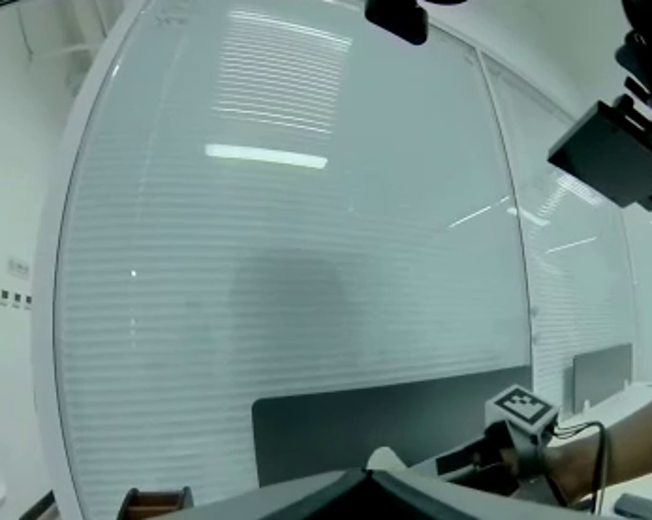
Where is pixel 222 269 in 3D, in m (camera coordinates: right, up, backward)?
(-0.202, -0.013, -0.552)

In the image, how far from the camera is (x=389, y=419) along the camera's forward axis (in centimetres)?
51.2

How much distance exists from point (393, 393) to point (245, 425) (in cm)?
31.0

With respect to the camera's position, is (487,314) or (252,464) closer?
(252,464)

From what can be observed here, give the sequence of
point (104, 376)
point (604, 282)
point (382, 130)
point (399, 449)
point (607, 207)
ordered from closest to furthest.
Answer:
point (104, 376) < point (399, 449) < point (382, 130) < point (604, 282) < point (607, 207)

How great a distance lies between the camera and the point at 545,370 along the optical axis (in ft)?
2.336

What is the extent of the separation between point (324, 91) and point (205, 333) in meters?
0.672

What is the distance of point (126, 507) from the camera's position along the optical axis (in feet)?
0.928

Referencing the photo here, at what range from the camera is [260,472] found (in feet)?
1.378

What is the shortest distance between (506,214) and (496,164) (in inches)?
7.71

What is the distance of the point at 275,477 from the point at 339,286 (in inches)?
16.08

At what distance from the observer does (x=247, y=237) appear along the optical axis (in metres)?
0.583

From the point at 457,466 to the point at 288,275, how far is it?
0.462m

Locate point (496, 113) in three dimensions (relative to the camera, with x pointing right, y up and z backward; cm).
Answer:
(64.3, 61.8, -99.2)

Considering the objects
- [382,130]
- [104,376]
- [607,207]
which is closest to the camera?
[104,376]

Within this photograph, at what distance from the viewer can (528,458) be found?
0.181 metres

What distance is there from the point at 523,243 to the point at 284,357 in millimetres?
836

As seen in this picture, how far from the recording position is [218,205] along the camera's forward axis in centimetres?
58.6

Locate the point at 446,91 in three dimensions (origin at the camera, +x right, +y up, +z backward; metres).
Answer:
(0.397, 0.619, -0.923)

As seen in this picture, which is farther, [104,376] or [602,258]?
[602,258]

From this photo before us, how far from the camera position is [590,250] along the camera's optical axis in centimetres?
99.2

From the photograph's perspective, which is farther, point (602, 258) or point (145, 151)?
point (602, 258)

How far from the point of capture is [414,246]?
2.254 feet
